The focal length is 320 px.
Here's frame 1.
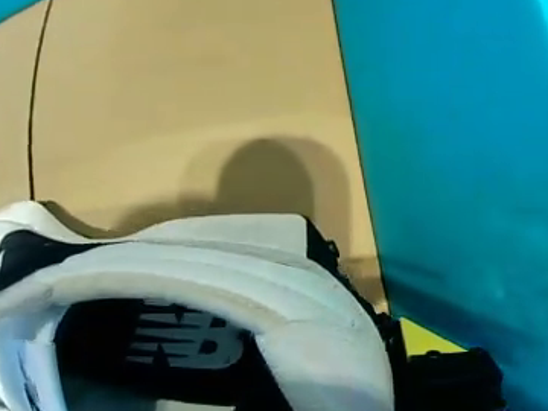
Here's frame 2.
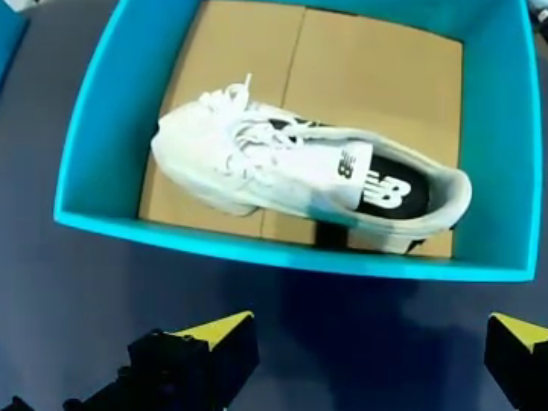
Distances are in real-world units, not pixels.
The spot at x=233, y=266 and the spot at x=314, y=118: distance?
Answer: 18.0cm
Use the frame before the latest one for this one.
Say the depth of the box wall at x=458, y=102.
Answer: 8.9cm
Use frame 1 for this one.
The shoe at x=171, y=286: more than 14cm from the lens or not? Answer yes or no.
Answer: no
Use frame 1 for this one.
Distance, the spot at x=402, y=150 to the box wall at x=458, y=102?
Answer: 4.5cm
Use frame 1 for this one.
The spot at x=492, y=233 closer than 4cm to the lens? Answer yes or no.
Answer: no
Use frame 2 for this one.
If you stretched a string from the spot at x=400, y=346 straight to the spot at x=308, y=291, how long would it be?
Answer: 12.3cm
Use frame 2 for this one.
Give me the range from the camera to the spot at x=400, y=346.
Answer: 31.4cm
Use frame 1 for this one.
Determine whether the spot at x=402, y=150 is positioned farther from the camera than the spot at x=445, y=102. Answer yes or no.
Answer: yes
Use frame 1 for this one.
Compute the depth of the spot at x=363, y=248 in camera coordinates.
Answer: 17.9cm
